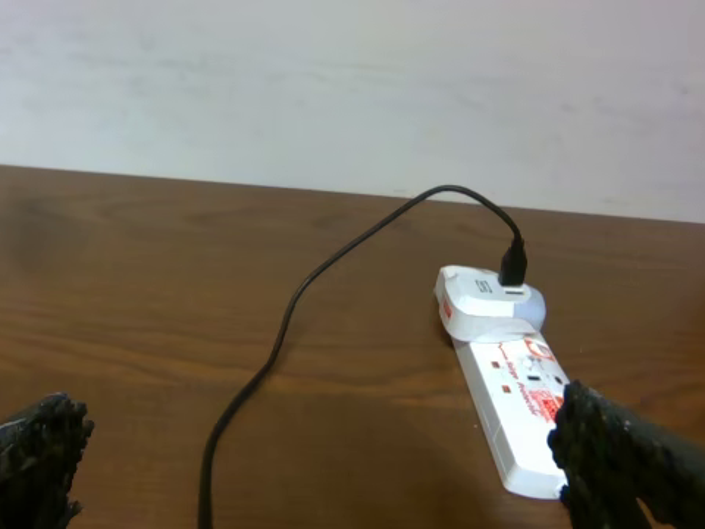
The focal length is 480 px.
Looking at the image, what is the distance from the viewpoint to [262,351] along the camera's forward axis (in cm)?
34.7

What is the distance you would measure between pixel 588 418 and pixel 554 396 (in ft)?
0.791

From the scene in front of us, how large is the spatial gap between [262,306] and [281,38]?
0.313 m

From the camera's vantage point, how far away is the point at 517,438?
0.278 m

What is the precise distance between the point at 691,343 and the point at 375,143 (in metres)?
0.372

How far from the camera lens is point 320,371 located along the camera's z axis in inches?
13.33

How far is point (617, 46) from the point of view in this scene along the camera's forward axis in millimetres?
551

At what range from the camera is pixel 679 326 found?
44.7cm

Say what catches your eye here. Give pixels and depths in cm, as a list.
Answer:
- pale wall (281, 74): 54.1 cm
- socket (510, 385): 30.9 cm
- charger (281, 331): 35.9 cm
- white adapter (489, 299): 34.0 cm

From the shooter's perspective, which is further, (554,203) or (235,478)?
(554,203)

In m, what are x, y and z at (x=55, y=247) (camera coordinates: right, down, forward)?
(-0.285, -0.016, 0.430)

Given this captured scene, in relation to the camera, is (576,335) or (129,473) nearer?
(129,473)

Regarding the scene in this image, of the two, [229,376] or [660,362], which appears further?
[660,362]

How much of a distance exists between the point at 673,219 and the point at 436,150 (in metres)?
0.334

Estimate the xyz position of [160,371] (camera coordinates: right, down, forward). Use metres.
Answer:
(-0.133, 0.074, 0.318)

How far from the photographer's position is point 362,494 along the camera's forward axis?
0.859 feet

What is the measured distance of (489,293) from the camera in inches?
13.63

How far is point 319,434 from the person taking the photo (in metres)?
0.292
